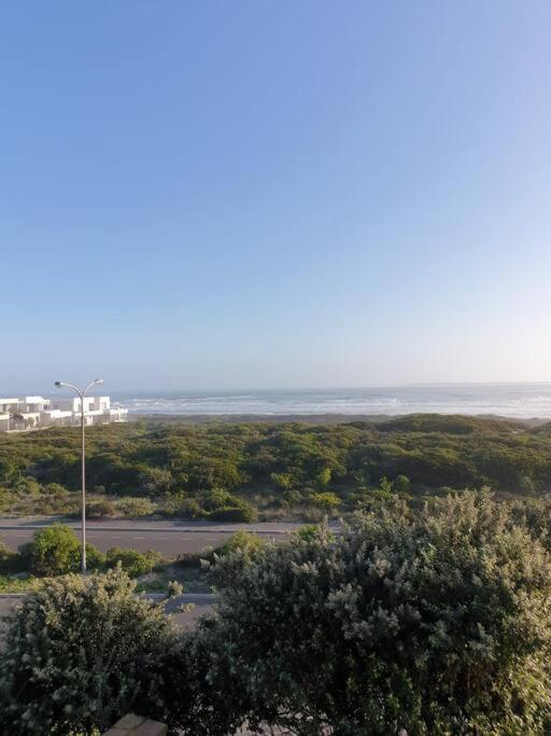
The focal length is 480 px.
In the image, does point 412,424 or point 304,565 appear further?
point 412,424

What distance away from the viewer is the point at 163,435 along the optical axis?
4709 centimetres

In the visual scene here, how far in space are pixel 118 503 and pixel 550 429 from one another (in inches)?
1438

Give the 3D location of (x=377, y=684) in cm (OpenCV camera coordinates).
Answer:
(87, 271, 408)

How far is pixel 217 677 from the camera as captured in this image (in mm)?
4387

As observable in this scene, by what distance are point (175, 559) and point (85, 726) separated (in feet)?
40.7

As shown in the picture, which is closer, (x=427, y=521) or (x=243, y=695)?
(x=243, y=695)

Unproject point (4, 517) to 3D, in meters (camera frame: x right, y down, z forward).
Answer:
(-13.50, 7.46, 23.81)

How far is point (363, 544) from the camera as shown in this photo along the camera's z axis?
15.8ft

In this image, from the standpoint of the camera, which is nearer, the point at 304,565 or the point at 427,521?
the point at 304,565

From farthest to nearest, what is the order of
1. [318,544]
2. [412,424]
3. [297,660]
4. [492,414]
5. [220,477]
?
[492,414]
[412,424]
[220,477]
[318,544]
[297,660]

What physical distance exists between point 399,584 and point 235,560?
1.83 m

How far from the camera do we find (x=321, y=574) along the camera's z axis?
458 cm

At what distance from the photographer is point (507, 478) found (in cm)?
2806

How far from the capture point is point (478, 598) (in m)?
3.93

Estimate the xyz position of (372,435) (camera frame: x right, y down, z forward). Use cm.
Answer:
(838, 584, 4109)

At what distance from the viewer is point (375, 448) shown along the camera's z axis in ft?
114

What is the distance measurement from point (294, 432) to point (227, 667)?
132 feet

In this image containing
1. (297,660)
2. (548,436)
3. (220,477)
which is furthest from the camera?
(548,436)

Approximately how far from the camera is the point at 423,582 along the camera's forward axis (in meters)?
4.23

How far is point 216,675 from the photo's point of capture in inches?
171

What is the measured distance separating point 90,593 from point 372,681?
112 inches

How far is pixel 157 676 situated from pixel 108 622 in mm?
699
